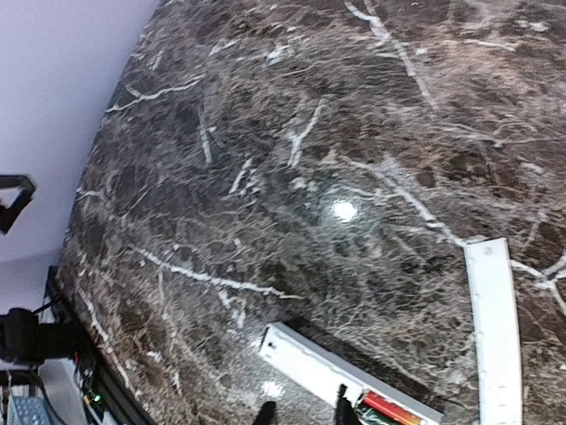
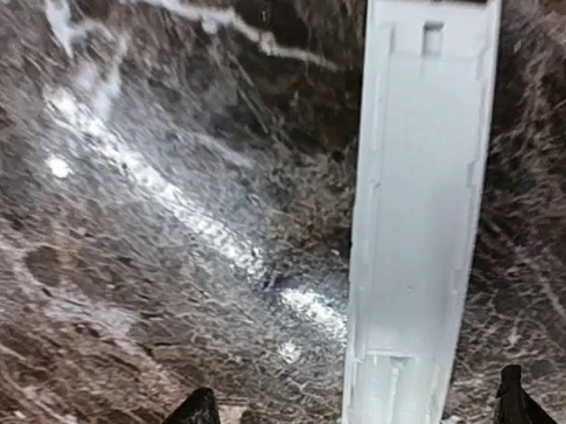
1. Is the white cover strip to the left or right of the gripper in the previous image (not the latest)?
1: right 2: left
1: right
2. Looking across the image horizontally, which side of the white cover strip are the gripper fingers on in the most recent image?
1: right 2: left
2: left
